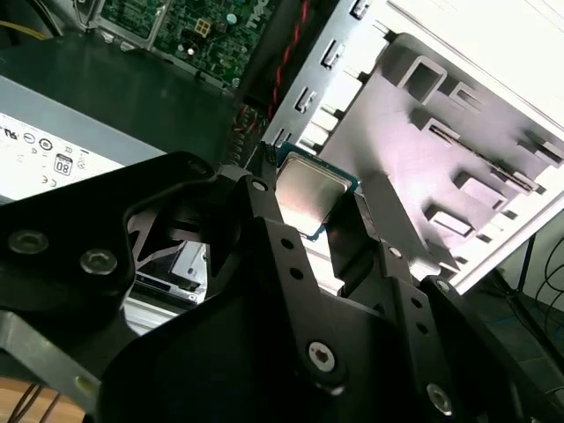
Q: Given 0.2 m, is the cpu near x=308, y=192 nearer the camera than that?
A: Yep.
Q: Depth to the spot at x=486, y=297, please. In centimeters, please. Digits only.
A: 166.6
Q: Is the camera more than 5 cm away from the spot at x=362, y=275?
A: Yep.
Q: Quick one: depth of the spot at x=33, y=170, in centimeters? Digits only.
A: 19.2
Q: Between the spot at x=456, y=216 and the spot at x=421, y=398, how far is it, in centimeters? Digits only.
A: 37.4
